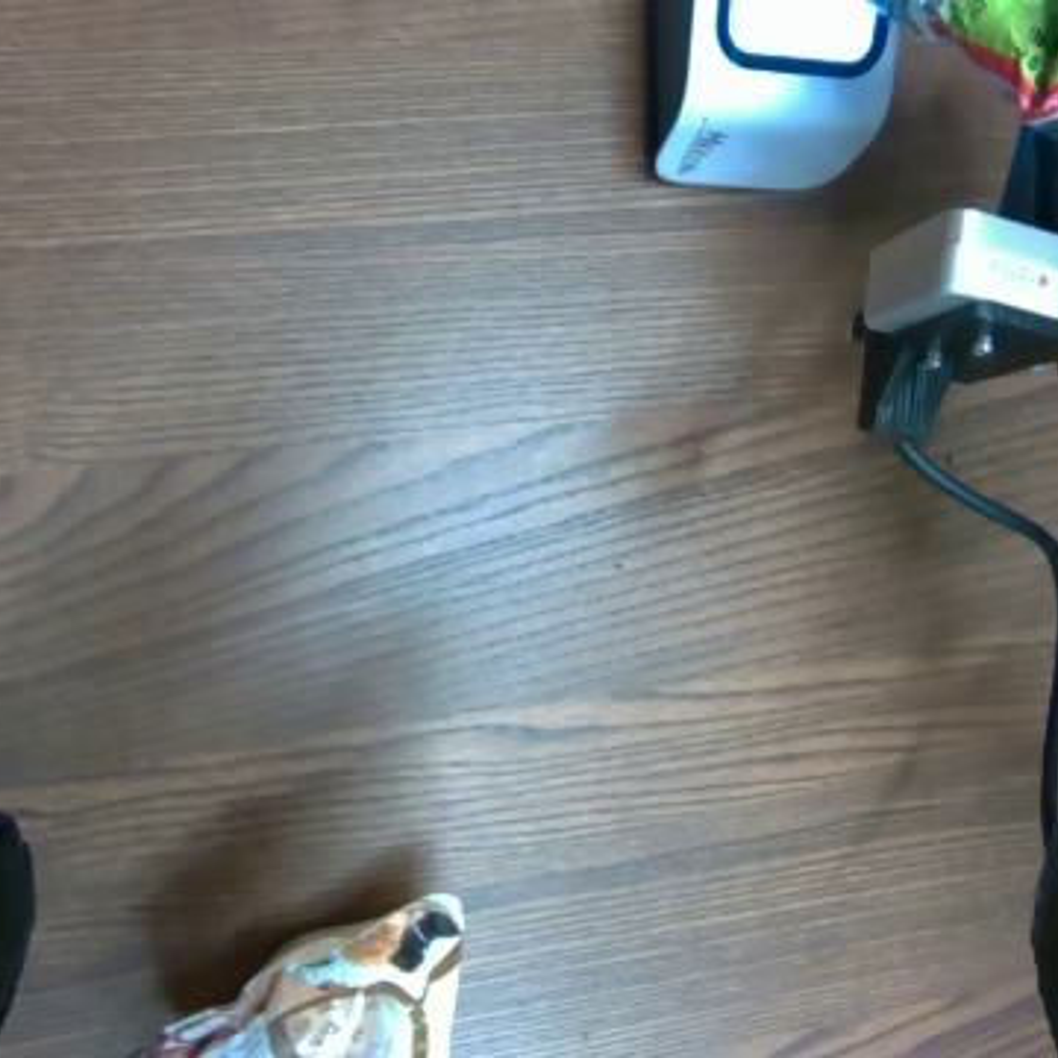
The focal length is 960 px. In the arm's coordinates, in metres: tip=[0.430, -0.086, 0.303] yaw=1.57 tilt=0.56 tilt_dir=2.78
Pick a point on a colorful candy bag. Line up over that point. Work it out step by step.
Colorful candy bag: pixel (351, 997)
Going straight down, the gripper lands at: (362, 659)
Gap right in the picture ~ -0.005 m
Gap up in the picture ~ -0.117 m
Picture right, in the arm's axes = (cos(yaw), sin(yaw)) = (cos(1.57), sin(1.57)) = (0.001, 1.000)
Picture up, in the arm's axes = (-sin(yaw), cos(yaw)) = (-1.000, 0.001)
Move = gap right * picture right + gap up * picture up = -0.005 * (0.001, 1.000) + (-0.117) * (-1.000, 0.001) = (0.117, -0.005) m
New position = tip + move = (0.430, -0.086) + (0.117, -0.005) = (0.547, -0.091) m
Length of the move = sqrt(0.117**2 + (-0.005)**2) = 0.117 m
Lined up before moving (within 0.02 m)? 0.117 >= 0.02, so no
